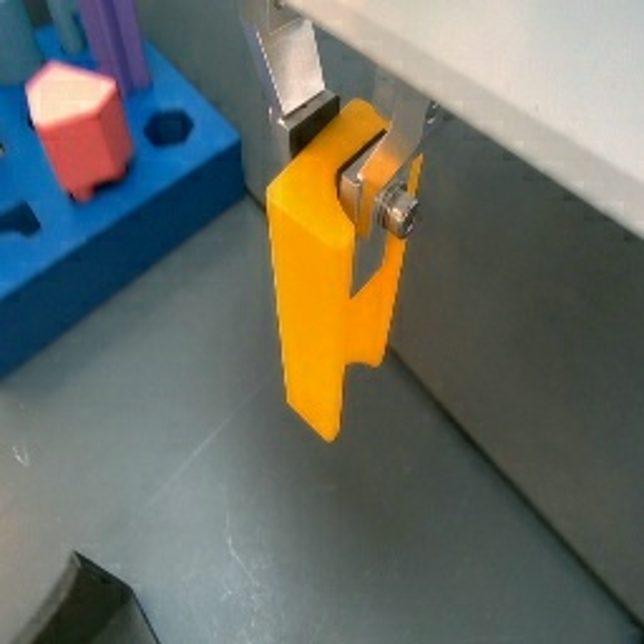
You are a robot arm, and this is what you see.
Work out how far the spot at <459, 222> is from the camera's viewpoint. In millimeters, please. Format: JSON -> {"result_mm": 273}
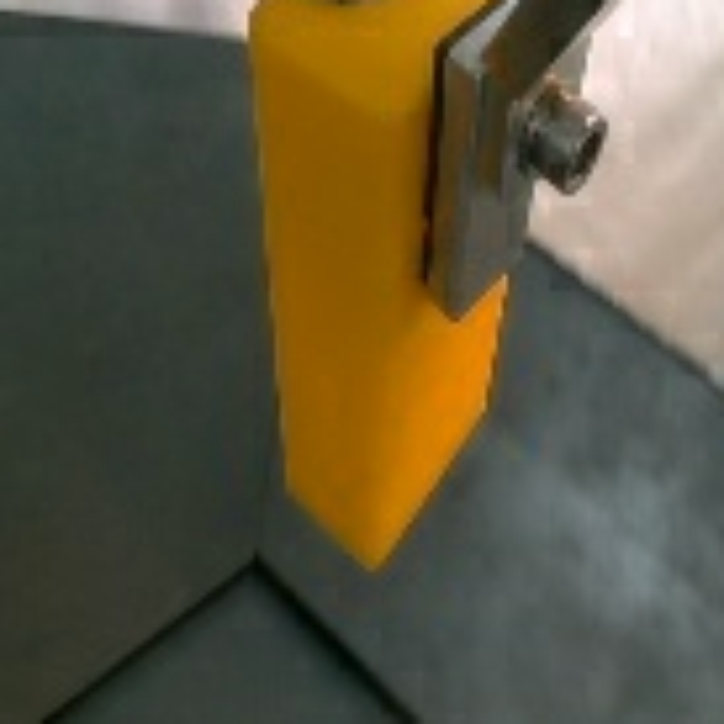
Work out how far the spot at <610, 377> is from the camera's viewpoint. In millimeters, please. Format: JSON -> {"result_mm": 444}
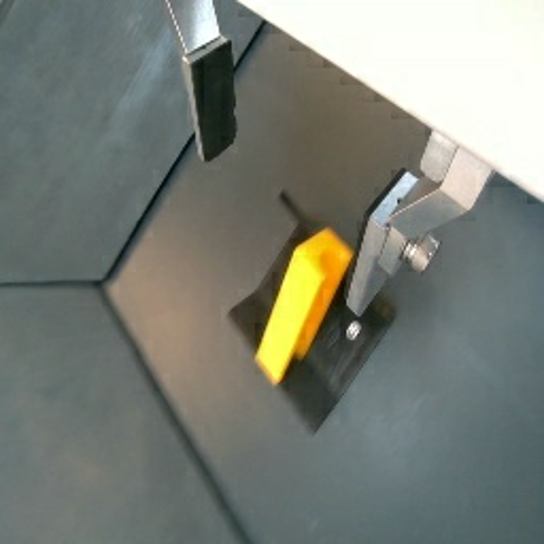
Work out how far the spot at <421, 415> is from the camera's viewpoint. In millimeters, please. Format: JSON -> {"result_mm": 298}
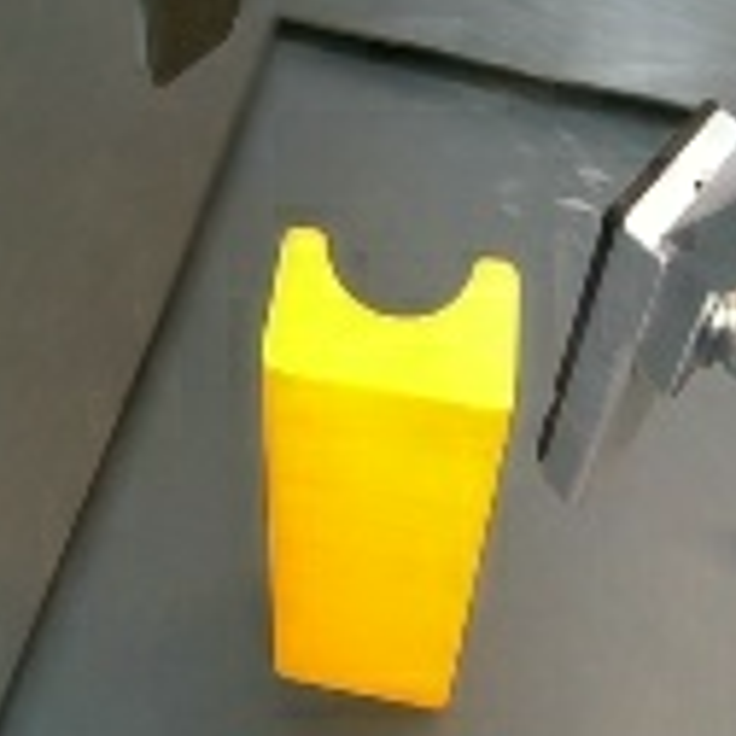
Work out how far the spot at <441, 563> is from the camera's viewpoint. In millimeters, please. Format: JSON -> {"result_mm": 205}
